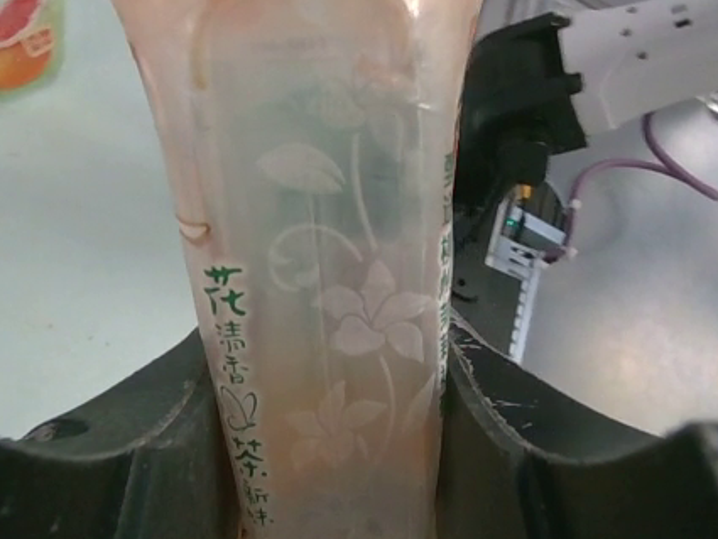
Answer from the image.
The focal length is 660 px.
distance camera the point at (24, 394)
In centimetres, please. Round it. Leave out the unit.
36
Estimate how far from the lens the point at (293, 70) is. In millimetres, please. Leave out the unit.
74
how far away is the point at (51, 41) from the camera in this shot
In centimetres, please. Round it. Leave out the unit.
40
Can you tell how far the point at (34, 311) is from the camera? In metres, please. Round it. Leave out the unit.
0.38
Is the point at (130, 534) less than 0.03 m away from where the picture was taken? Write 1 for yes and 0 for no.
0
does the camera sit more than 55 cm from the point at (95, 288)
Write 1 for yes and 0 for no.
0
